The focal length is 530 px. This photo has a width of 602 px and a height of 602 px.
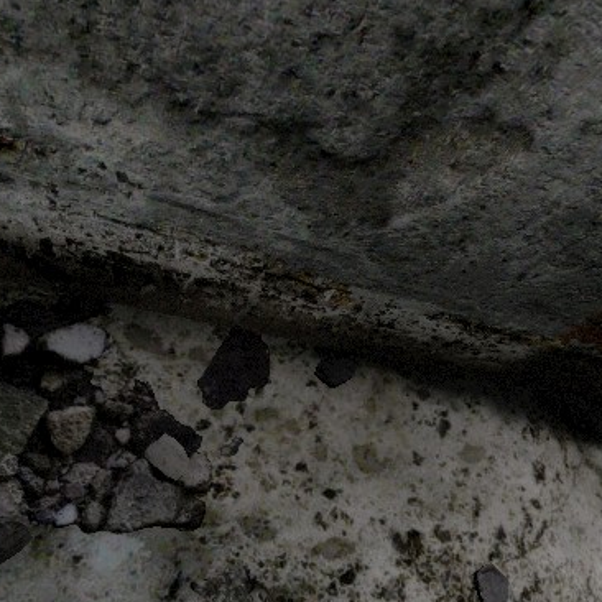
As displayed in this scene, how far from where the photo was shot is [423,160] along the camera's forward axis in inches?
66.4

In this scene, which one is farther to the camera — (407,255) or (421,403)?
(421,403)

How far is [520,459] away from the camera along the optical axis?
8.17 ft

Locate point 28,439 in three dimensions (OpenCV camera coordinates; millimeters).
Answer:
(-949, 490, 1773)

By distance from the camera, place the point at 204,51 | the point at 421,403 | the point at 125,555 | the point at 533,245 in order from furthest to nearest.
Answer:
1. the point at 421,403
2. the point at 533,245
3. the point at 125,555
4. the point at 204,51

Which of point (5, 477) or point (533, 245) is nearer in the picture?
point (5, 477)

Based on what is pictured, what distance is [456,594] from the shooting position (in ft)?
6.47

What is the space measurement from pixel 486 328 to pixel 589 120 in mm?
1016

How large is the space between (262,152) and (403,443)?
4.59ft

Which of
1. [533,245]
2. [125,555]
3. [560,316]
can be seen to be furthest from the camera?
[560,316]

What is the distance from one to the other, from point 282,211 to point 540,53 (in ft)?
2.82

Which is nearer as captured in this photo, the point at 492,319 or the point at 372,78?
the point at 372,78

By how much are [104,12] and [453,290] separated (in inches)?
59.9

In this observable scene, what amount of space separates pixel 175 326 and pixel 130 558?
96 cm

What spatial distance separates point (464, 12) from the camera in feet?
4.46

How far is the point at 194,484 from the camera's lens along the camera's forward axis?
1885 mm

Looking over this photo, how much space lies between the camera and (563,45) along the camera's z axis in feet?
4.66

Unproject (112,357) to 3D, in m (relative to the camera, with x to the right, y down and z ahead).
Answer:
(-0.76, 0.24, 2.09)

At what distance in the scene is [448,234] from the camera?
1.93 metres

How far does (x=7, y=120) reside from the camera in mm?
1577

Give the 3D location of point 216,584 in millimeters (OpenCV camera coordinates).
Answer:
(-290, 974, 1704)

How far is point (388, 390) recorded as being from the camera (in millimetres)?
2467

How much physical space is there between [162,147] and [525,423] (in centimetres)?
215
